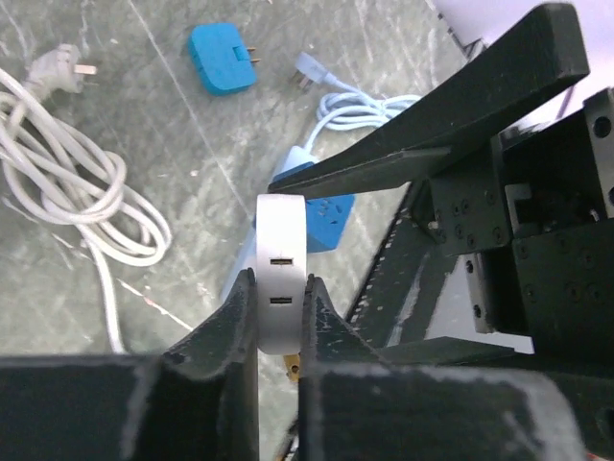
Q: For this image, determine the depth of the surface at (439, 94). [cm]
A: 13.7 cm
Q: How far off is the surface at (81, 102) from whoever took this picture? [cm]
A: 33.9 cm
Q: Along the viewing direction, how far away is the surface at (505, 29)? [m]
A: 0.676 m
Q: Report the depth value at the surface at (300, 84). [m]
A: 0.464 m
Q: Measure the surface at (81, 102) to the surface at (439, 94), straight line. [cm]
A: 31.2 cm
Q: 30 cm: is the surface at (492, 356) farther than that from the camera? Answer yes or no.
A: No
